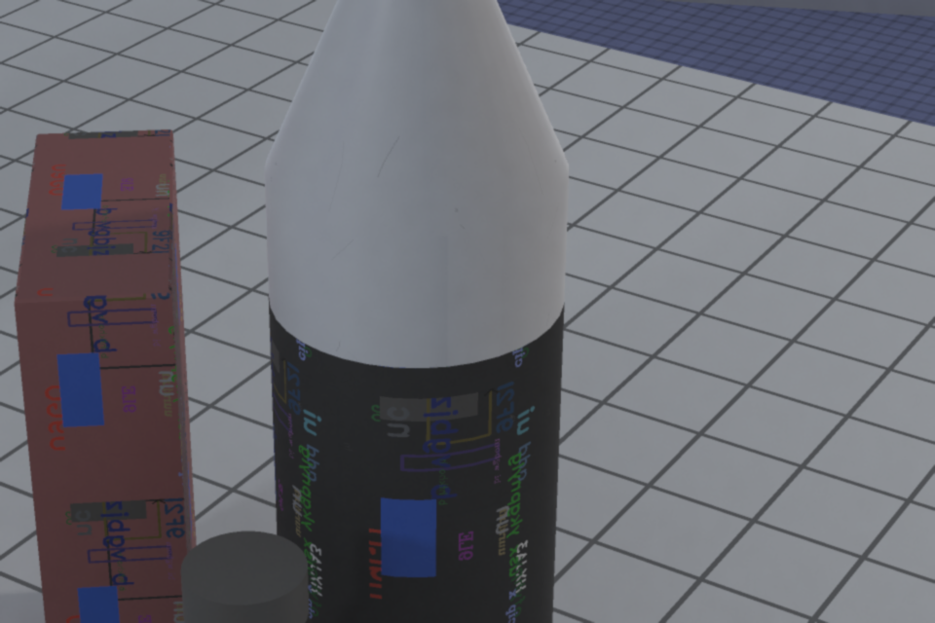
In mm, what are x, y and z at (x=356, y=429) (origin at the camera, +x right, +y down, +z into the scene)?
(-27, 29, 563)

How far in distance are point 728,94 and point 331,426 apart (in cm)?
54.3

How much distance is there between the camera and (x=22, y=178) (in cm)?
98.2

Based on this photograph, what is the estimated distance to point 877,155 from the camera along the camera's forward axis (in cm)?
101.3

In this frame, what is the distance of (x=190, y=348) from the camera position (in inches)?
33.73

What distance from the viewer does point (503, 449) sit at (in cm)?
57.1

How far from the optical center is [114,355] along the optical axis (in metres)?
0.569

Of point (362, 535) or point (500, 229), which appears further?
point (362, 535)

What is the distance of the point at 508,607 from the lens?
59.7 cm

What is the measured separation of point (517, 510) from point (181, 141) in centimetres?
47.3

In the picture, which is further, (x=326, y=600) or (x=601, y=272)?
(x=601, y=272)

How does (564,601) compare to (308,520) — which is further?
(564,601)

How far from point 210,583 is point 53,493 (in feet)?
0.243

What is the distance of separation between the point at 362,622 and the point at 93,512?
2.98 inches

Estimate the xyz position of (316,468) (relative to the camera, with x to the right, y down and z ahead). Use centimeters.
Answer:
(-3.8, 4.0, 57.6)

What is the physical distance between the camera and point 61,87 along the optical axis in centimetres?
106.9

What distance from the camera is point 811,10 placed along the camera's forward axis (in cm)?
358.7
